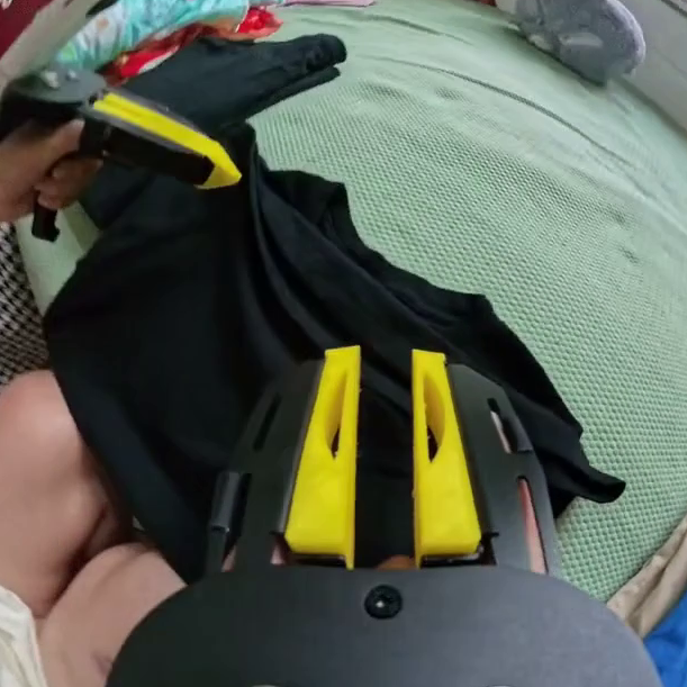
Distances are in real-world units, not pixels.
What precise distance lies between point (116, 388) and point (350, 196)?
25.8cm

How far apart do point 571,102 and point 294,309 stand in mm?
692

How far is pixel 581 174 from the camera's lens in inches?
11.67

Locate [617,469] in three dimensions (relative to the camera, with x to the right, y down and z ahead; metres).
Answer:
(0.215, 0.100, 0.173)

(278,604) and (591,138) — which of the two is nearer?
(278,604)

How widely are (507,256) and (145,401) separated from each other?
0.319 m

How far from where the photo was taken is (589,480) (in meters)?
0.164

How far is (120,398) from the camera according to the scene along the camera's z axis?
0.211 meters

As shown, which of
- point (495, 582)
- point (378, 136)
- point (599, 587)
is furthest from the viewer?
point (378, 136)

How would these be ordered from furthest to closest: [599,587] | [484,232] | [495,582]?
1. [484,232]
2. [599,587]
3. [495,582]

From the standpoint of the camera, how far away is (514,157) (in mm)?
299

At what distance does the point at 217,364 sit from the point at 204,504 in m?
0.097

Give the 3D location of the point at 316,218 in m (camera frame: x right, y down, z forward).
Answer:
(-0.025, -0.106, 0.257)

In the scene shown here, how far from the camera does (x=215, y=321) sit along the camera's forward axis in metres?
0.227

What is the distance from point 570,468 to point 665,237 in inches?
14.89

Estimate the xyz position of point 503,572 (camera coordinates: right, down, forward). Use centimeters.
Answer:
(2.7, 4.2, 4.2)

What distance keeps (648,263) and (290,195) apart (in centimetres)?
40.5

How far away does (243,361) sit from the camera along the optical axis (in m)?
0.216

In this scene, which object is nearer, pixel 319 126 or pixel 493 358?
pixel 493 358

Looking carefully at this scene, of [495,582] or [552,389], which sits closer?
[495,582]

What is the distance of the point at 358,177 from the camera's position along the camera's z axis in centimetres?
28.6

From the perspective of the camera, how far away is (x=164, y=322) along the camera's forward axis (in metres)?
0.229

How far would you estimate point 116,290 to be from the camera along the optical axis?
0.238 metres
